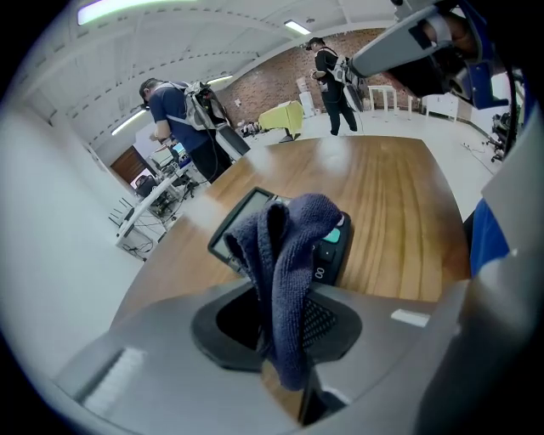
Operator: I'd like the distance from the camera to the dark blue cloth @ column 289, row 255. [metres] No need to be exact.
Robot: 0.08
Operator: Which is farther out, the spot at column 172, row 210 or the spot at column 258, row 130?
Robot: spot at column 258, row 130
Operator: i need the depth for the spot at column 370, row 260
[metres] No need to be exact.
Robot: 0.12
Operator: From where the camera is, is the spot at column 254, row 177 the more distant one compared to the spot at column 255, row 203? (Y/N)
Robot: Y
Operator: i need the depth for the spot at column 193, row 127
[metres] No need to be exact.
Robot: 0.76
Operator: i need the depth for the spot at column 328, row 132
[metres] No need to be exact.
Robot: 2.39
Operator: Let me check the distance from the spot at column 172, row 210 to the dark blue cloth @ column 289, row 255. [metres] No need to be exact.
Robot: 3.47
